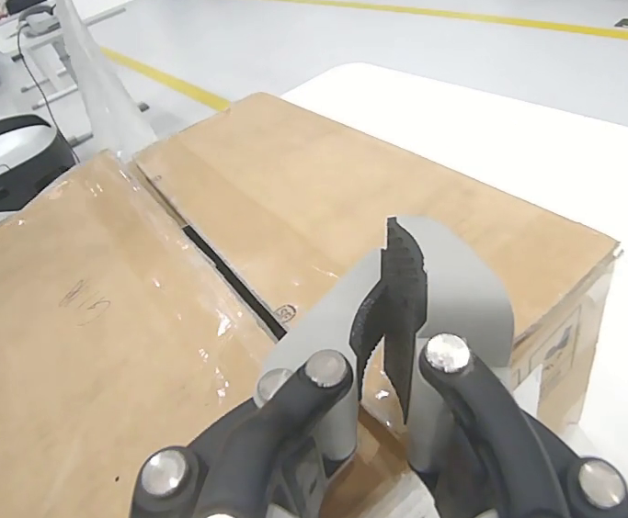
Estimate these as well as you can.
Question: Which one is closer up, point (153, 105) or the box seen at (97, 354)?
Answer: The box seen at (97, 354)

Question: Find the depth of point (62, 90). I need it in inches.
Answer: 132.1in

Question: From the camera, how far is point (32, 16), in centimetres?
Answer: 171.0cm

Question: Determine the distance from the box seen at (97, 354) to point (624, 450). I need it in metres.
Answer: 0.295m

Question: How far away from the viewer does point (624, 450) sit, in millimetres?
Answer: 242mm

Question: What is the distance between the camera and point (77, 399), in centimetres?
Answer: 19.1cm

